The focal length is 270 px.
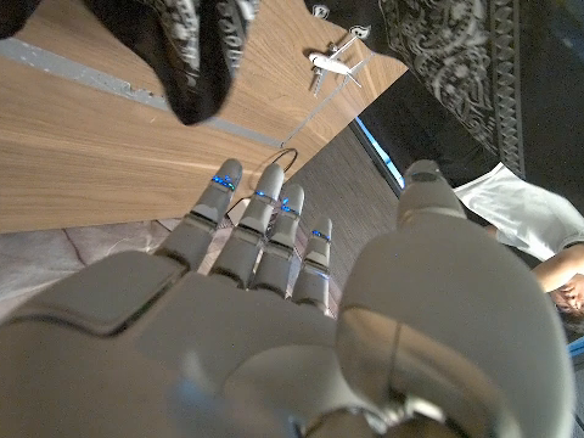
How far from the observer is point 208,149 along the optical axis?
50.6 cm

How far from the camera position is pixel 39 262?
0.40 m

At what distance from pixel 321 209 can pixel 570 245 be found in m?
1.28

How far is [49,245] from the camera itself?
0.42 metres

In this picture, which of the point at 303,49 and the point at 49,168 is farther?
the point at 303,49

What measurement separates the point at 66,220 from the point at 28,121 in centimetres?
20.0

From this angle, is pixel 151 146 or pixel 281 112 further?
pixel 281 112

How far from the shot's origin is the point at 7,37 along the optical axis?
0.737 feet

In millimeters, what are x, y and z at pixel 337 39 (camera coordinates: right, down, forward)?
(76, -274, 457)

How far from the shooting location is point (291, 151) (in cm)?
72.5

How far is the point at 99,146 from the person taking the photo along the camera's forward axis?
36.1 cm

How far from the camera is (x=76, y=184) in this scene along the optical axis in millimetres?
388

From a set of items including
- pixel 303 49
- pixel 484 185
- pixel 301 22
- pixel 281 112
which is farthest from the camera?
pixel 484 185

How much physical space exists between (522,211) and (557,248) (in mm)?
199

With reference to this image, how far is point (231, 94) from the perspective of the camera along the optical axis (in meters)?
0.42

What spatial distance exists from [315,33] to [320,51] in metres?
0.04

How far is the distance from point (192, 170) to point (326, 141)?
437 millimetres

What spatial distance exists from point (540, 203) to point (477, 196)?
23.5cm

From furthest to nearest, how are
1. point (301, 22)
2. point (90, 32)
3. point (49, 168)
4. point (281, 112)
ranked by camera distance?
point (281, 112)
point (301, 22)
point (49, 168)
point (90, 32)

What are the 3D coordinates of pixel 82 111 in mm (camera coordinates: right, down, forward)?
(-231, -109, 309)

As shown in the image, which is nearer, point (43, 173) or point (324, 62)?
point (43, 173)

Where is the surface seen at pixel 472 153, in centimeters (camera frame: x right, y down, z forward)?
(78.1, -25.8, 115.8)

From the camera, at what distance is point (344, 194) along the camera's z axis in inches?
75.49
